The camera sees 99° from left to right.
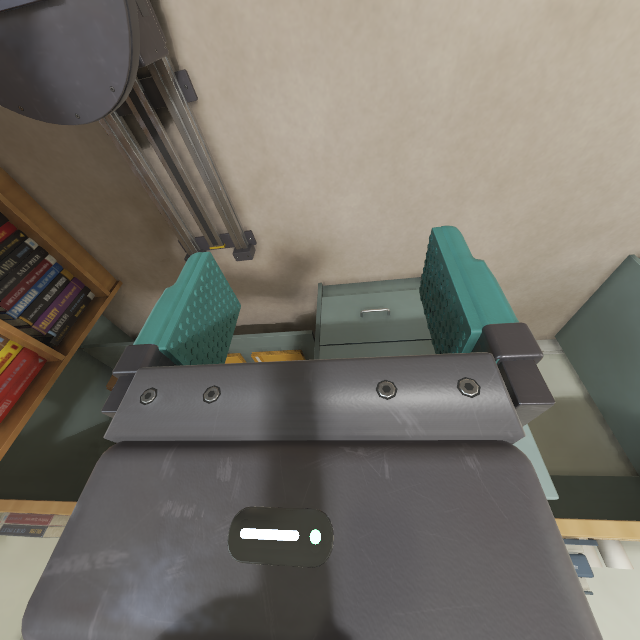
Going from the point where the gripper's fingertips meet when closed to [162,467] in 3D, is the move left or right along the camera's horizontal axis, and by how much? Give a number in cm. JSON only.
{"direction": "left", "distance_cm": 3.4}

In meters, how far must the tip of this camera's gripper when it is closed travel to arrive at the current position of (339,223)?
0.90

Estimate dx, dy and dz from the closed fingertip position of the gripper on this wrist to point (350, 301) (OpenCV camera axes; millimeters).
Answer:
(122, -51, 949)

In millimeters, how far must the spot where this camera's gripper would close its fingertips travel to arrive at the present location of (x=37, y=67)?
743

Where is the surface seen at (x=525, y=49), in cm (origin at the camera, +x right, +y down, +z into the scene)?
(46.2, -60.9, 60.5)

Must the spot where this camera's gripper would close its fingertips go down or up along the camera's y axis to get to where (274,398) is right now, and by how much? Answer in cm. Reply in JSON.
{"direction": "down", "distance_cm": 4.2}

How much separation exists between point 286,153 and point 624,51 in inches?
31.90

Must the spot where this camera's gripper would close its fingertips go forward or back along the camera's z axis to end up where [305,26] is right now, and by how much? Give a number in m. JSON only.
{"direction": "forward", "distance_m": 0.460}

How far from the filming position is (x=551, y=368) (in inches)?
54.70

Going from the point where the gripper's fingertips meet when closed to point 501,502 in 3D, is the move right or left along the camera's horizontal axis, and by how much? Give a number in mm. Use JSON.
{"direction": "right", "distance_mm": 31}

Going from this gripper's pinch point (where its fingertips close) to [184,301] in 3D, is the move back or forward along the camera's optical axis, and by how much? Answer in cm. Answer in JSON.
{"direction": "back", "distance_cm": 2.7}

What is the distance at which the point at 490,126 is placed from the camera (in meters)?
0.72

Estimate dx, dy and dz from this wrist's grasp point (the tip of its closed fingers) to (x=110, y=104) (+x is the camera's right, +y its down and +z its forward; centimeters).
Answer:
(-40.2, -39.0, 38.6)

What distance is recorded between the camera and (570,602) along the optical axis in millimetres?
38

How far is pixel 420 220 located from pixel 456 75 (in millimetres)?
383

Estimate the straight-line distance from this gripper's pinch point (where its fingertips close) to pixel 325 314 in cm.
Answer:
92.8

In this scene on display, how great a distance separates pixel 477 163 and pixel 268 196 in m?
0.65

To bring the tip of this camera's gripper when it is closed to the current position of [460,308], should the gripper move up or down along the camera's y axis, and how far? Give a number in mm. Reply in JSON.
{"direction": "down", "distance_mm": 19}

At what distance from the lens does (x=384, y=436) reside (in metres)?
0.06

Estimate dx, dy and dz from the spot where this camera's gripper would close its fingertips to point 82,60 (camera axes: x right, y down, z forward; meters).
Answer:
(-0.413, -0.428, 0.338)
